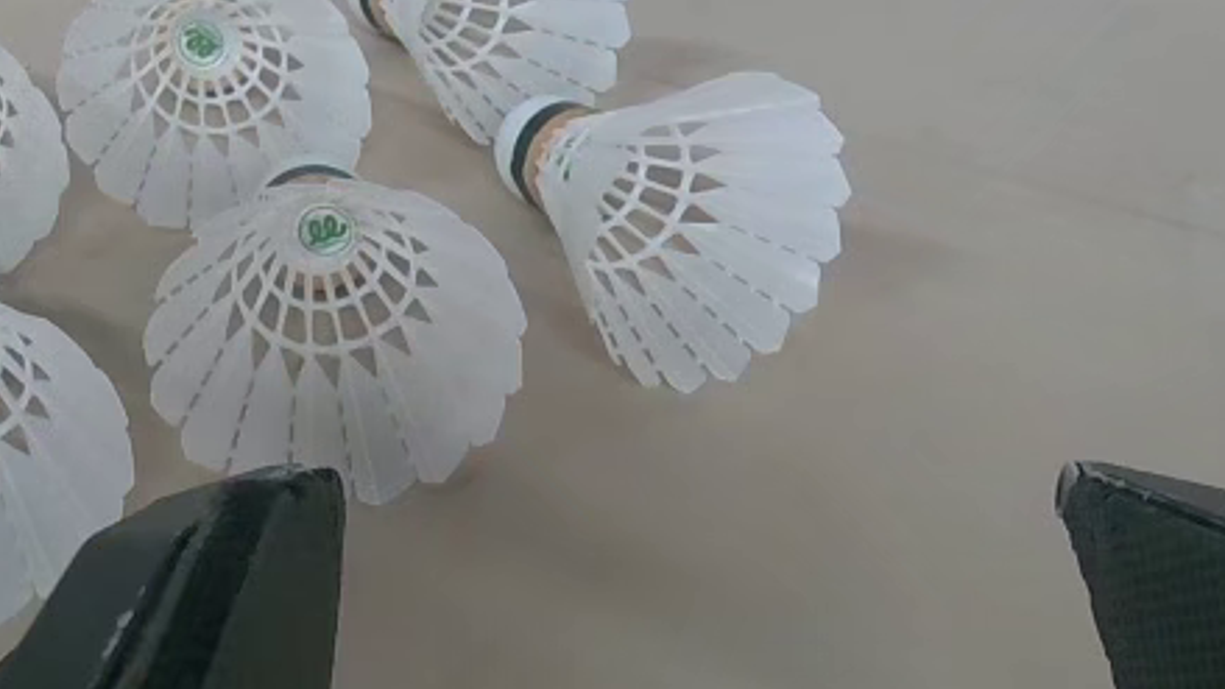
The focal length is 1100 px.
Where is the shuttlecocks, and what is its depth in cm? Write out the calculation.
Position in the image: (330, 324)
Edges: (156, 295), (519, 375)
Size in the image = √((519 − 156)² + (375 − 295)²) = 372 px
Physical size ≈ 6.5 cm
Depth = focal length × physical size ÷ size in the image = 1100 × 6.5 ÷ 372 = 19.2 cm
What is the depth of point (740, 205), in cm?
21.2
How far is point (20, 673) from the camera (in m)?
0.06
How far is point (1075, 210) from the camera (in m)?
0.24
